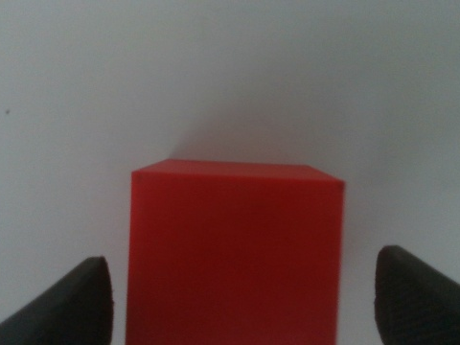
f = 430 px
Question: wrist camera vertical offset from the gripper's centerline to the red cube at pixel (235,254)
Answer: 1.4 cm up

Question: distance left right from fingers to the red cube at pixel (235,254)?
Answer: 0.5 cm to the left

